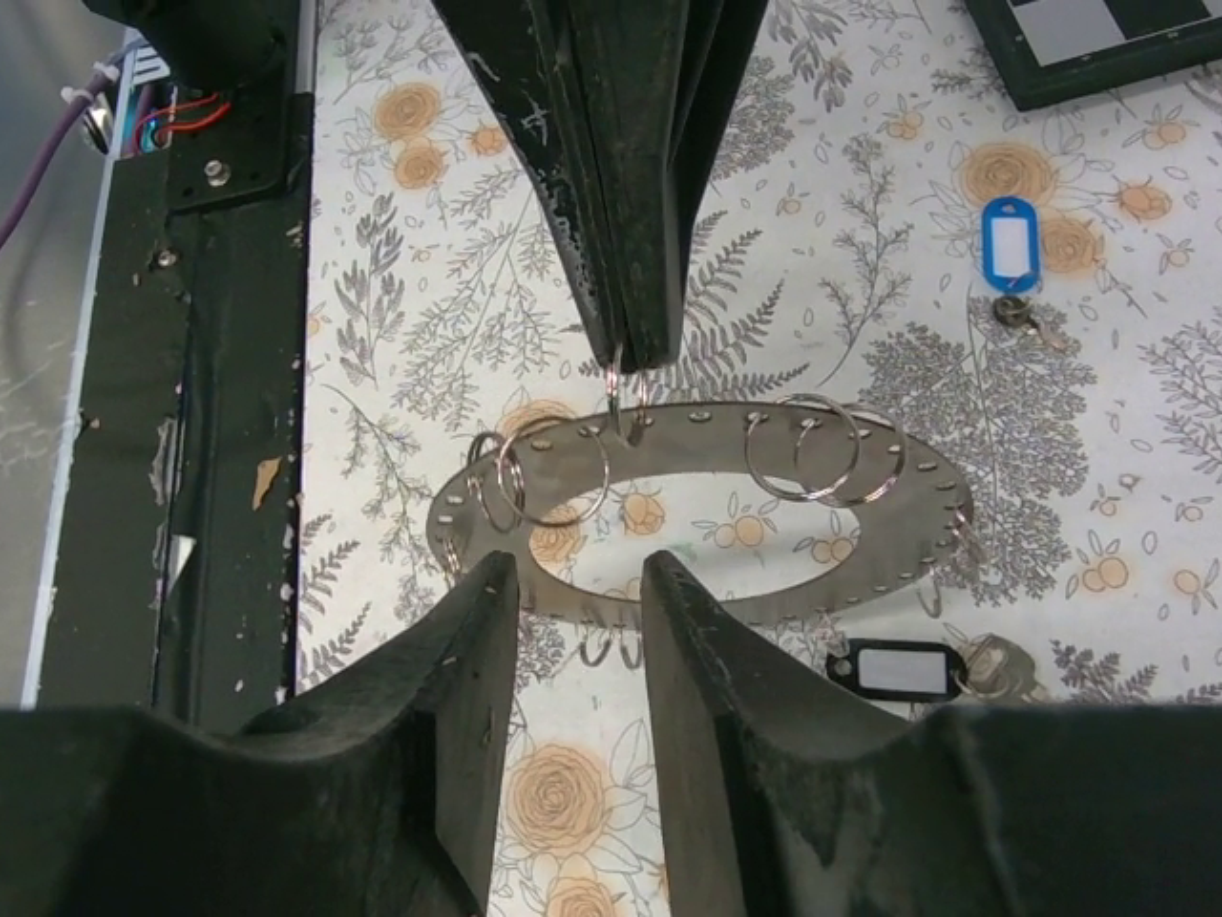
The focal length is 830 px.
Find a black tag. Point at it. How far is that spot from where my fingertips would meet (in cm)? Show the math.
Where the fingertips would meet: pixel (578, 569), depth ≈ 14.9 cm
Black tag: pixel (886, 669), depth ≈ 30.1 cm
Forward = object depth − fingertip depth = 30.1 − 14.9 = 15.2 cm
Right of the fingertips ≈ 11.2 cm
Down from the fingertips ≈ 5.6 cm
Straight-line distance = √(forward² + right² + down²) = √(15.2² + 11.2² + 5.6²) = 19.7 cm
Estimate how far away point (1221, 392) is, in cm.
31.6
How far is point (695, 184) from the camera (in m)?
0.156
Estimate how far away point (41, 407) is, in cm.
42.4
